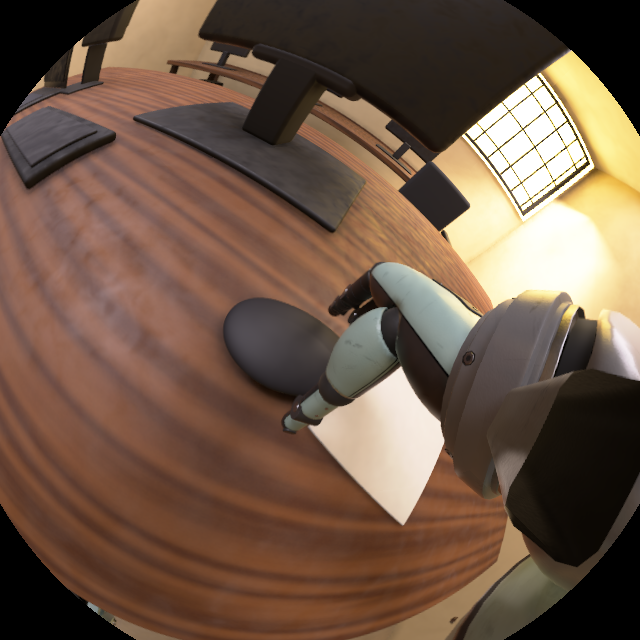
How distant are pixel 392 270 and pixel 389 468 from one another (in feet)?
0.751

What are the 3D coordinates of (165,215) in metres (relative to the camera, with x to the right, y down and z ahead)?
(-0.183, -0.123, 0.198)

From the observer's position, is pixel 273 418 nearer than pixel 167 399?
No

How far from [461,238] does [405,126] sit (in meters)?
2.710

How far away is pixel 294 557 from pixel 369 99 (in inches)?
25.50

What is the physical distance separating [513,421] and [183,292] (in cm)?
22.7

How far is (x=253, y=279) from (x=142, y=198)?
191mm

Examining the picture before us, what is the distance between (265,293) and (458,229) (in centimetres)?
291.4

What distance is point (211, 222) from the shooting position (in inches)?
9.07

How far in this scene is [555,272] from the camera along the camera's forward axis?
1.196 m

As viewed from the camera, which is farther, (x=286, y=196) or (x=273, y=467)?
(x=286, y=196)

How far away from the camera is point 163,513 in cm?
9.2

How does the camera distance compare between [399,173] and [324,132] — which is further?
[324,132]

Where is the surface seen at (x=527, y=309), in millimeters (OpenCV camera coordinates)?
(48, -2, 35)

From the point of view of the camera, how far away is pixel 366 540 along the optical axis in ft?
0.513

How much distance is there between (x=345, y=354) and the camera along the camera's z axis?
0.096 m

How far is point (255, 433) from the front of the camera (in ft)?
0.543

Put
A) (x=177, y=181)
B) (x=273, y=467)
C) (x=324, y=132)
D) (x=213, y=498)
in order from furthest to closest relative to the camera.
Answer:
(x=324, y=132), (x=177, y=181), (x=273, y=467), (x=213, y=498)

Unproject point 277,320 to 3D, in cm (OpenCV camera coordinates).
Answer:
(-3.8, 0.0, 19.6)

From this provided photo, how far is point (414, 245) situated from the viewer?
0.553m

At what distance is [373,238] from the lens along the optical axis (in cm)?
42.6

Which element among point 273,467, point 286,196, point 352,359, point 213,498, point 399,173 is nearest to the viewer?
point 352,359

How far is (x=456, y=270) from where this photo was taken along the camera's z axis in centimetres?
72.5
